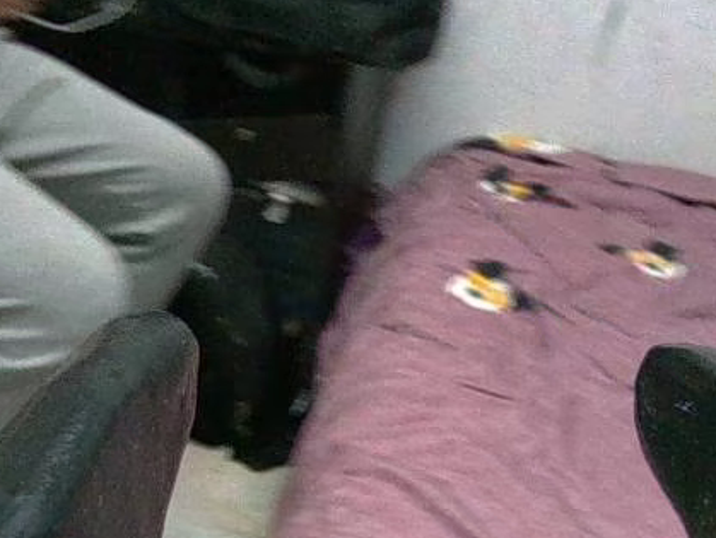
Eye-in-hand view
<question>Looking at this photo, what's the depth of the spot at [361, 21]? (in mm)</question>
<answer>Approximately 1036 mm</answer>
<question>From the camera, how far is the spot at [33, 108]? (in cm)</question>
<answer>Approximately 83.4 cm</answer>
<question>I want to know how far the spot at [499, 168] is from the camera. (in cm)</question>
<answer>Approximately 132.7 cm</answer>
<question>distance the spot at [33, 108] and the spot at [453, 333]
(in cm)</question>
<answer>Approximately 56.1 cm</answer>
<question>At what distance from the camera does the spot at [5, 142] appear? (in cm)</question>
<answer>Approximately 82.3 cm</answer>
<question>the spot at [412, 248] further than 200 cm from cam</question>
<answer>No</answer>
